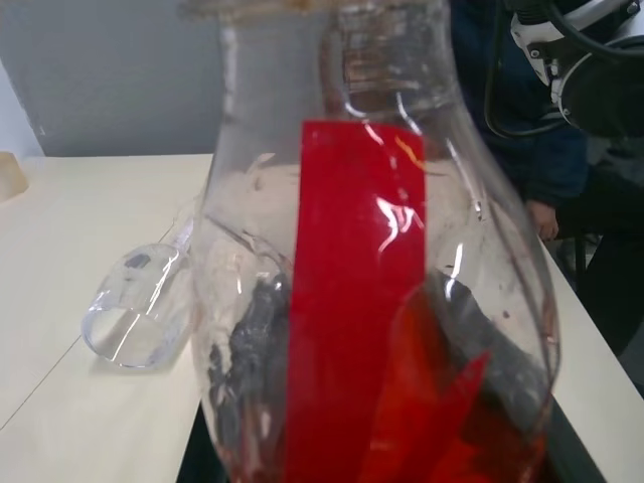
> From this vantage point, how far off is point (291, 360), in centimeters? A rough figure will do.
8
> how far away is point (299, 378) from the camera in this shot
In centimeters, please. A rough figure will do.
7
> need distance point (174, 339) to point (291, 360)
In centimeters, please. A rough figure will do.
28
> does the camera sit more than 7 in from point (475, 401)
No
